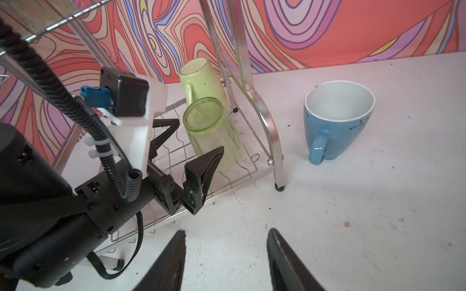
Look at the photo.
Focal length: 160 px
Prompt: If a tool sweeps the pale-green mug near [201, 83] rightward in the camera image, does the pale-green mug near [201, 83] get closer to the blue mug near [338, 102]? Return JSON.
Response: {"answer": "yes"}

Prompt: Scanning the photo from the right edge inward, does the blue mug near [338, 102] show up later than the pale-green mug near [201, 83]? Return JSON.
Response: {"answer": "no"}

